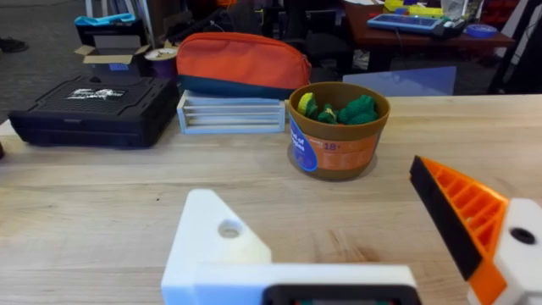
**Question:** Please estimate how far the empty holder at (233, 116) lies from the spot at (450, 90). Measure in cm.
**Answer:** 153.2 centimetres.

**Question:** What's the distance to the empty holder at (233, 116) from the camera position in cm?
**Answer:** 54.8 centimetres.

**Question:** How far from the camera would you say the spot at (384, 176) is in cm?
**Answer:** 45.5 centimetres.

**Question:** Under 20 centimetres from the camera, the spot at (362, 250)?
**Answer:** Nope.

**Question:** How much distance separates the camera from the spot at (277, 217) in cm?
**Answer:** 39.1 centimetres.

**Question:** Is the spot at (450, 90) further away from the camera than the spot at (243, 202)?
**Answer:** Yep.

